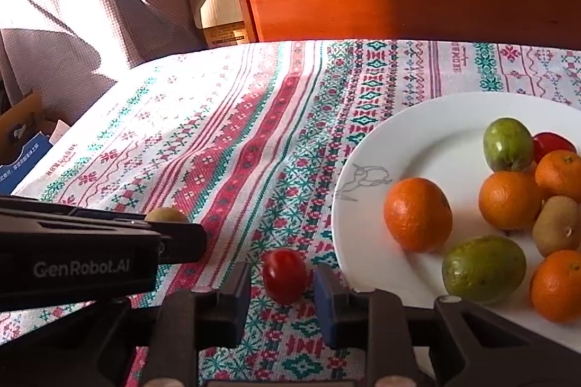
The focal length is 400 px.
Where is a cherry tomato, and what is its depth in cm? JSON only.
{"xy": [284, 276], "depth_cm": 16.8}
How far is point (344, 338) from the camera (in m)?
0.091
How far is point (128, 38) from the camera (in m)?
0.503
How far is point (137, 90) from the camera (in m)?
0.373
